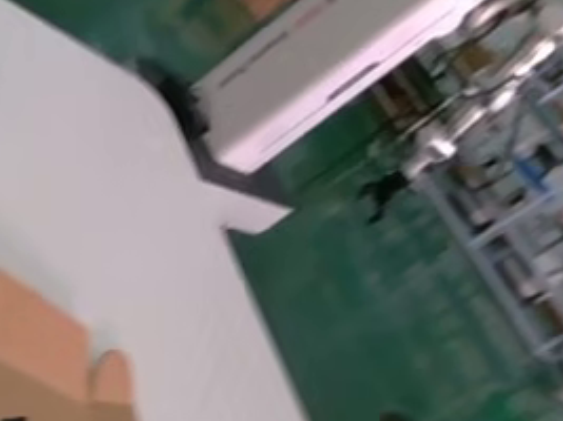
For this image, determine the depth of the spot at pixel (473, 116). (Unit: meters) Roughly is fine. Looks like 2.4 meters.
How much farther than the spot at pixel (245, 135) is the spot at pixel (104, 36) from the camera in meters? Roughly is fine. About 0.7 meters.
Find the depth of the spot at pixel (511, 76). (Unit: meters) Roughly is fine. It's roughly 2.3 meters from the lens.
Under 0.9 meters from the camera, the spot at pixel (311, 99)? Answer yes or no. no
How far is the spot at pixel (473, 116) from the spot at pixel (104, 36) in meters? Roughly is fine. Close to 1.3 meters.
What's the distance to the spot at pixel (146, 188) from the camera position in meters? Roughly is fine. It's 0.8 meters away.
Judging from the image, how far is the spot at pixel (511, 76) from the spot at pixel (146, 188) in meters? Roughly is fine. Somewhere around 1.6 meters.
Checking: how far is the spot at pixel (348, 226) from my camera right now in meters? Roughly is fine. Roughly 3.7 meters from the viewpoint.
